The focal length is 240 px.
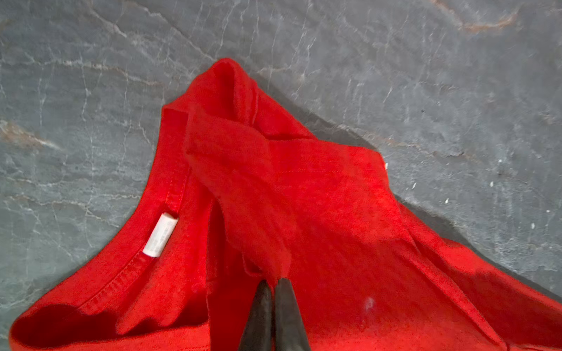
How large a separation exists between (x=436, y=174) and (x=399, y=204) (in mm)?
51

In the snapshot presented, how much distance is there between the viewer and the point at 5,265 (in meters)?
0.136

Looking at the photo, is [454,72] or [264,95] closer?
[264,95]

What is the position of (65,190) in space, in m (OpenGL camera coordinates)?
(-0.134, -0.008, -0.143)

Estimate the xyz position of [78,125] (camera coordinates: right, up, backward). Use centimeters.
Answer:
(-12.7, 2.9, -14.3)

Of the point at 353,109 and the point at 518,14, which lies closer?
the point at 353,109

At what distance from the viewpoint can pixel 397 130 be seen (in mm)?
206

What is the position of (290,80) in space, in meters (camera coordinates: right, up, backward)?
(0.007, 0.068, -0.178)

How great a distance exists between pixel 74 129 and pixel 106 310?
0.350 feet

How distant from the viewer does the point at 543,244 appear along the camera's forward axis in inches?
10.26

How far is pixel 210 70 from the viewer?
0.153m

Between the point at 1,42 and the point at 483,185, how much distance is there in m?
0.384

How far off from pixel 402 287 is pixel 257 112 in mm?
165

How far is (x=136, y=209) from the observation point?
15.0 centimetres

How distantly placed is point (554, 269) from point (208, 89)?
1.275ft

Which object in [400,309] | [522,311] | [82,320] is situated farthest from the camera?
[522,311]

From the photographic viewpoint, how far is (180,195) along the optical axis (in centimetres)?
15.4

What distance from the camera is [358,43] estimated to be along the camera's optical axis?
19.3cm

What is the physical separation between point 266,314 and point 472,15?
0.997ft

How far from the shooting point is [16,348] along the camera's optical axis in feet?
0.414

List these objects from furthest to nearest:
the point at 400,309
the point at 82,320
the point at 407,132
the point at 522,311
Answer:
the point at 522,311
the point at 407,132
the point at 400,309
the point at 82,320

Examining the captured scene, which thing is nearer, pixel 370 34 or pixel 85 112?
pixel 85 112

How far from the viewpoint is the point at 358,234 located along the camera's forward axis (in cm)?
18.3
